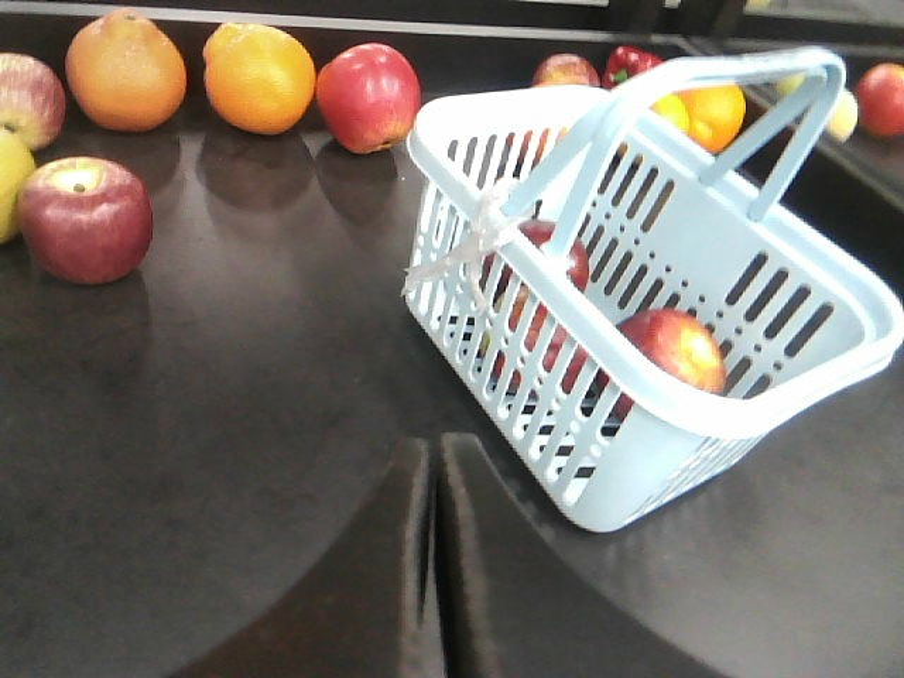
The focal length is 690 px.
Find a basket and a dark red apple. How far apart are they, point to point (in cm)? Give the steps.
Basket: pixel (675, 232), depth ≈ 49.2 cm
Dark red apple: pixel (675, 342), depth ≈ 43.9 cm
Offset in the image plane ≈ 7.8 cm
Depth offset = 49.2 − 43.9 = 5.3 cm
Straight-line distance = √(offset in the image plane² + depth offset²) = √(7.8² + 5.3²) = 9.4 cm
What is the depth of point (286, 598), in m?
0.070
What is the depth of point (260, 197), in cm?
58.5
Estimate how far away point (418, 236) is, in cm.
45.4
